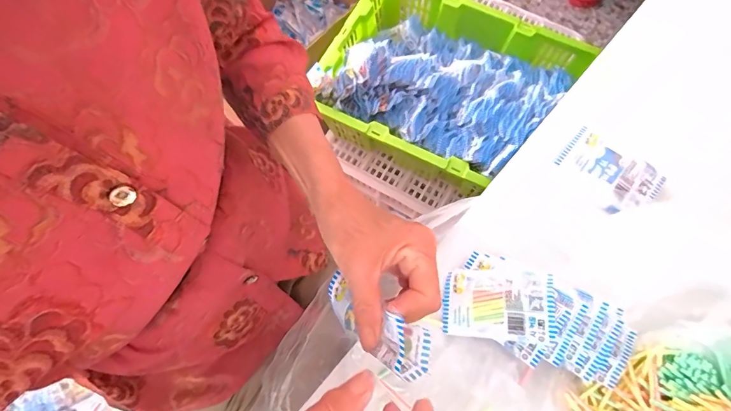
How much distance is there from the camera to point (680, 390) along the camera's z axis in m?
0.33

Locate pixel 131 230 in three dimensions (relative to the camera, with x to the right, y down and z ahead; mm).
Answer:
(-149, 16, 244)

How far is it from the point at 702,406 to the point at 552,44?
0.64m

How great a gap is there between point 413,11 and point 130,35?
0.73 meters

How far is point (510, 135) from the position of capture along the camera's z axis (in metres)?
0.67

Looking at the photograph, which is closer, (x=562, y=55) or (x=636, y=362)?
(x=636, y=362)

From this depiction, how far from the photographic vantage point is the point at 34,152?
191 millimetres

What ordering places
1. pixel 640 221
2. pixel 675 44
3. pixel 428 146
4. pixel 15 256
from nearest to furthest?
pixel 15 256, pixel 640 221, pixel 428 146, pixel 675 44

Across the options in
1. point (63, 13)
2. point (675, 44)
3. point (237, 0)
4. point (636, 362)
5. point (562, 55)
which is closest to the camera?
point (63, 13)

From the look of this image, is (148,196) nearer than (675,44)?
Yes

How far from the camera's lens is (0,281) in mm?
202

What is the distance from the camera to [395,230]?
0.27 meters

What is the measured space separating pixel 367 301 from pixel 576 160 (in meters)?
0.31

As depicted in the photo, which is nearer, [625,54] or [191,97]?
[191,97]

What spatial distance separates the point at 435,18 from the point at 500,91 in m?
0.25

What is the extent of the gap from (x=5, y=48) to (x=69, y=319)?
0.15m

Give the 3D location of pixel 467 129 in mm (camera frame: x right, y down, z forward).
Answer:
(181, -136, 684)

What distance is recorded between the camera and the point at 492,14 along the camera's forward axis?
2.455 ft

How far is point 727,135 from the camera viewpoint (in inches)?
58.25

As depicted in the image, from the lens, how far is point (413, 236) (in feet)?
0.88

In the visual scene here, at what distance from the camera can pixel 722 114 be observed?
149.3cm

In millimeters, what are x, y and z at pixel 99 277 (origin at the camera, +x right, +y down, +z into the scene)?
(-165, 45, 239)

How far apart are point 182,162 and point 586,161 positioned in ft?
1.34
